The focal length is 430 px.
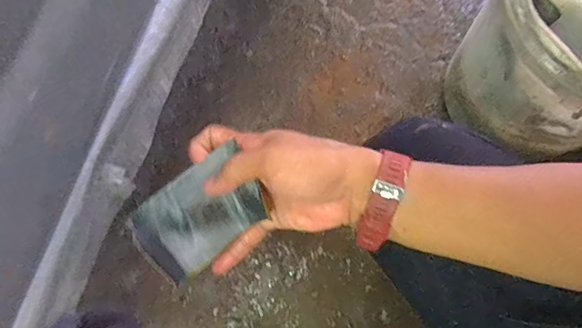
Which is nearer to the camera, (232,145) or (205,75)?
(232,145)

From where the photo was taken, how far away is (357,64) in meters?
0.776

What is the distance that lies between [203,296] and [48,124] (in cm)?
41.9

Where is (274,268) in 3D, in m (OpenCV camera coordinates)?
(-0.028, 0.170, 0.707)

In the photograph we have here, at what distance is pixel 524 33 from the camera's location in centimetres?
46.1

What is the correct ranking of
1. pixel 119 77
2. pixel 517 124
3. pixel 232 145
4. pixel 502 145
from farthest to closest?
pixel 502 145 > pixel 517 124 > pixel 119 77 > pixel 232 145

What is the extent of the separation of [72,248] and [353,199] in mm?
335

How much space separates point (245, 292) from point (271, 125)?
0.282 metres

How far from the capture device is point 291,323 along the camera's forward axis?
694 mm

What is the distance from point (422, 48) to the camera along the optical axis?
770mm

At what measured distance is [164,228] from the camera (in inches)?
13.79

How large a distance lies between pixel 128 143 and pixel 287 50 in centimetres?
36.5

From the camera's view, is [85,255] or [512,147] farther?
[512,147]

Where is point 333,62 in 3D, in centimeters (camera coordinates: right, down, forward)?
(7.6, -18.1, 77.6)

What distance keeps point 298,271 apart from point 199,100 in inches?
13.50

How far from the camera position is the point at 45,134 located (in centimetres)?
36.8

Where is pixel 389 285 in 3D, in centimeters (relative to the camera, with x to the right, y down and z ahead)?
(16.0, 19.6, 70.3)

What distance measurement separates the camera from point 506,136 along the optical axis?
0.641 m

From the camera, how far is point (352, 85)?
76.6 cm

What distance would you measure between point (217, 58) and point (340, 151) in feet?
1.731

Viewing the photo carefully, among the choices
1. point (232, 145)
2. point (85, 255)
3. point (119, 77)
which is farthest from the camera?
point (85, 255)

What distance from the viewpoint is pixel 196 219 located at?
14.09 inches

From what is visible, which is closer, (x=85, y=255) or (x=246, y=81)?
(x=85, y=255)
